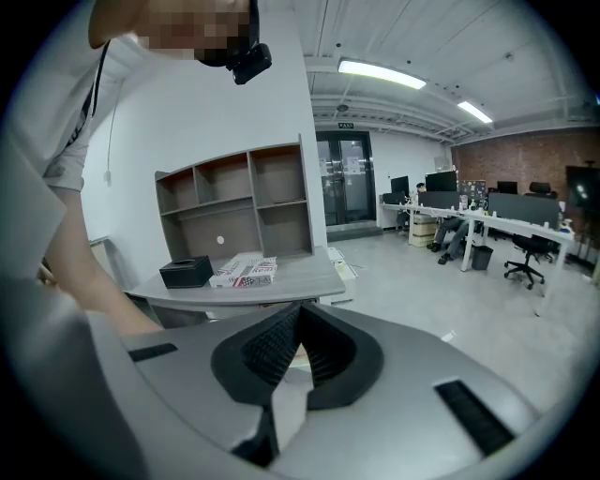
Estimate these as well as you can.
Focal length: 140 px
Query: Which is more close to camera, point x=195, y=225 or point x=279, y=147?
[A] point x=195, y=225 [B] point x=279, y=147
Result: B
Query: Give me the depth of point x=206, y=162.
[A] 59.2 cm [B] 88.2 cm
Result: A
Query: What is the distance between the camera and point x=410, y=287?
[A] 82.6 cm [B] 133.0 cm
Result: B
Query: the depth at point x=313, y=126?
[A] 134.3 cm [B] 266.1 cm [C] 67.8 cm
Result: C
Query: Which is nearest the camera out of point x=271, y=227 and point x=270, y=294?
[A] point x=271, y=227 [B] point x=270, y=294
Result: B
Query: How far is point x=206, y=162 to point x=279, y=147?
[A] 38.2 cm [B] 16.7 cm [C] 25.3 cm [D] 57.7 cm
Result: A
